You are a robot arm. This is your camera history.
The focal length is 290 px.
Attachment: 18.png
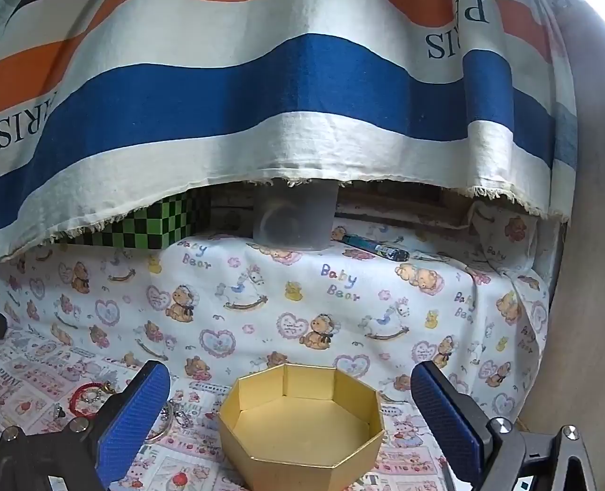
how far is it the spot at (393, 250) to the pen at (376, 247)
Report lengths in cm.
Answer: 2.0 cm
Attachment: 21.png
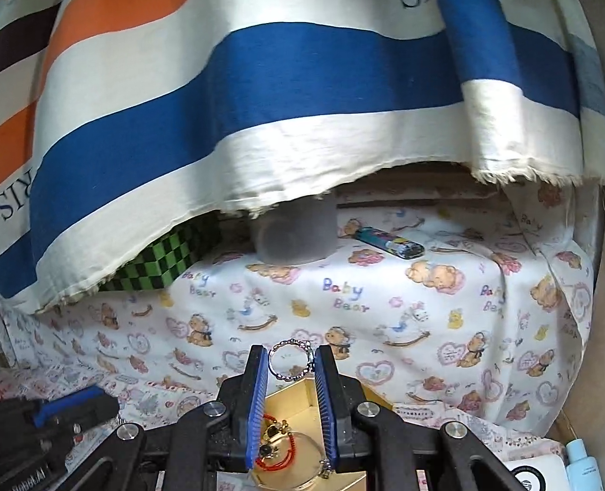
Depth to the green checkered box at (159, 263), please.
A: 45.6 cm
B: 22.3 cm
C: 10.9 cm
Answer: B: 22.3 cm
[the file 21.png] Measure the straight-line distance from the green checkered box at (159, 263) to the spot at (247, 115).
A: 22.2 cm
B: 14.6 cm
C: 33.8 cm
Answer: B: 14.6 cm
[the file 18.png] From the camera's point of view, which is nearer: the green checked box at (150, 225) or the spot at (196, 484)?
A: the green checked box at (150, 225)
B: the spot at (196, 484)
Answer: B: the spot at (196, 484)
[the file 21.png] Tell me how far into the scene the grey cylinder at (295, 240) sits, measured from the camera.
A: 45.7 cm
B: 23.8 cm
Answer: B: 23.8 cm
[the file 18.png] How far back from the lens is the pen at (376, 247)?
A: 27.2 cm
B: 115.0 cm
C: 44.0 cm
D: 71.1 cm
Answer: A: 27.2 cm
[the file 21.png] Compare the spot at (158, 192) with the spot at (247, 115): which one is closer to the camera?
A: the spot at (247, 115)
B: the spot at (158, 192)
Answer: A: the spot at (247, 115)
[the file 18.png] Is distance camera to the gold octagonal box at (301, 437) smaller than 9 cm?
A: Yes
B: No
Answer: B: No
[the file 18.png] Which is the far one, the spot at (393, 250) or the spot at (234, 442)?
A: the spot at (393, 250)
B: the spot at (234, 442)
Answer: A: the spot at (393, 250)
